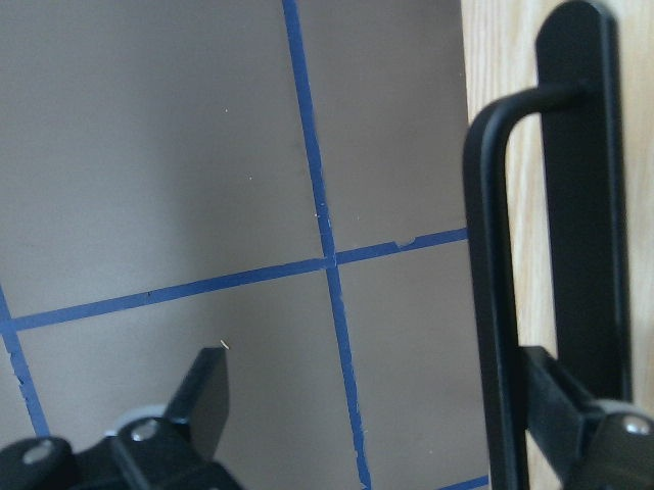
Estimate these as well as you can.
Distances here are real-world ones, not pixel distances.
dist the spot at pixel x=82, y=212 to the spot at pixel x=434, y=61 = 0.28 metres.
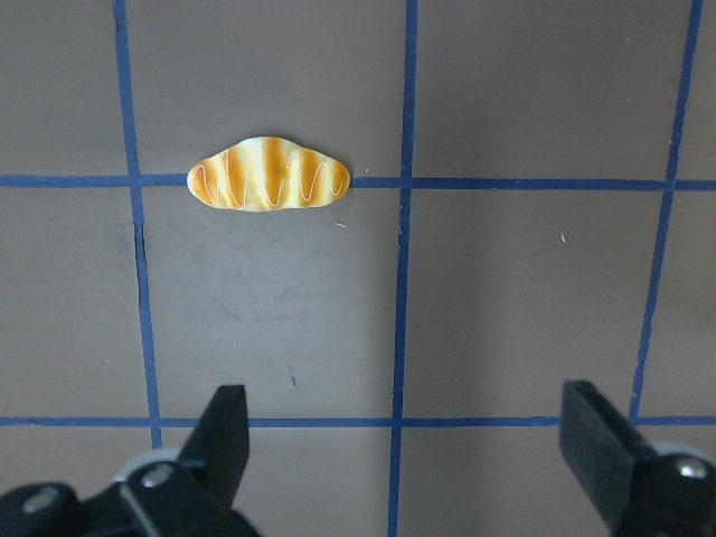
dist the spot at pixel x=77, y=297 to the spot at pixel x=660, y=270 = 0.56 metres.
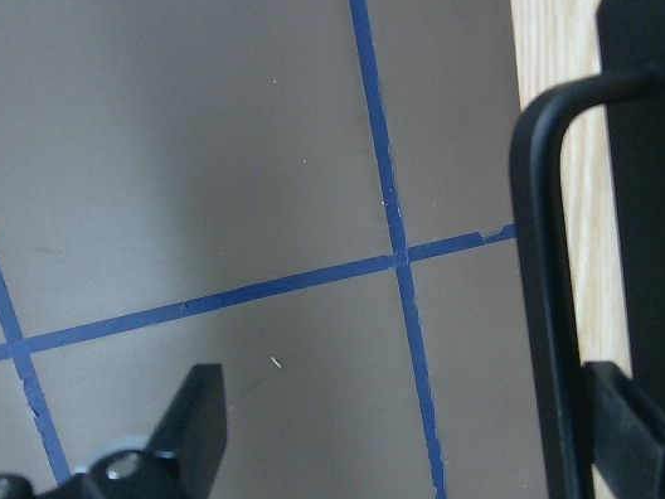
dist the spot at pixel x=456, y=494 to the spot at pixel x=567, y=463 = 0.33 metres.
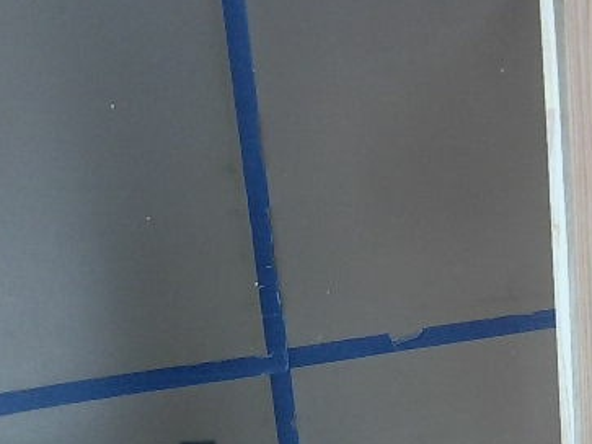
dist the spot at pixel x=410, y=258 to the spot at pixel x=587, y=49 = 0.12 metres.
